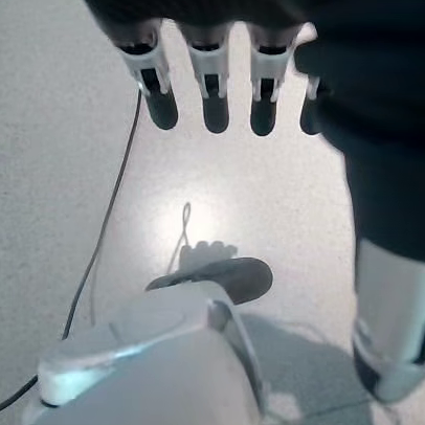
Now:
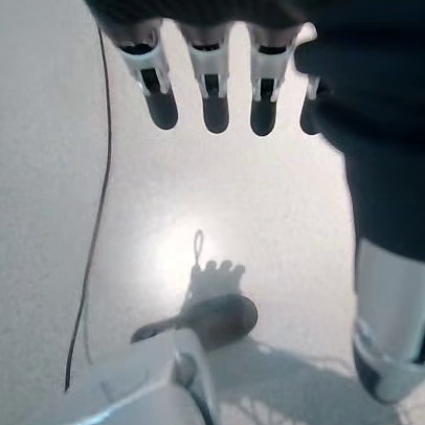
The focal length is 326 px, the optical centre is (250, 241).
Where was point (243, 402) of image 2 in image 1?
hidden
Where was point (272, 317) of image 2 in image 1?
[286, 284]
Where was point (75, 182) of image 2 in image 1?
[102, 126]
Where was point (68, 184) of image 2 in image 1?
[95, 127]
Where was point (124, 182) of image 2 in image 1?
[151, 132]
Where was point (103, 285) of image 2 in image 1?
[122, 231]
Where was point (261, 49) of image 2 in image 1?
on the gripper
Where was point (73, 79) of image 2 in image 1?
hidden
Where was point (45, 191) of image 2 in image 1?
[72, 131]
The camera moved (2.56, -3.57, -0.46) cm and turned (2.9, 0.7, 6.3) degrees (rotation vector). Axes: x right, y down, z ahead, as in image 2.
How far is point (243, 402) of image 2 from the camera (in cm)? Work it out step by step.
Match in image 1: hidden, so can't triangulate
Estimated depth ≈ 51.4 cm
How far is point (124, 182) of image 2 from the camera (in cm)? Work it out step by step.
Match in image 1: (151, 132)
Lens distortion: small
With the camera's turn undone = (151, 132) rotated by (-2.9, -0.7, -6.3) degrees = (138, 161)
Shift in y = 161 − 182 = -21 px
Pixels from centre = 161 − 241 = -80 px
Depth = (focal length × move down − pixels from centre × move ahead) / shift = (326 × (-3.57) − (-80) × (-0.46)) / (-21) = (-1163.82 − 36.8) / (-21) = -1200.62 / (-21) = 57.2 cm
